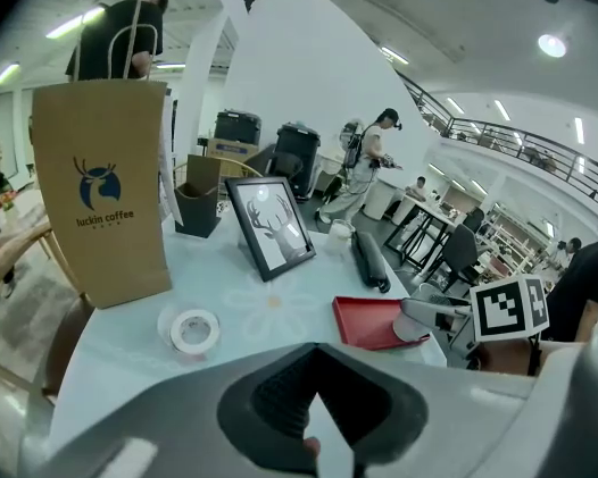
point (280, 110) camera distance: 237 centimeters
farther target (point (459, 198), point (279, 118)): Point (459, 198)
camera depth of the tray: 27 centimeters
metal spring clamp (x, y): Not in frame
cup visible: Yes
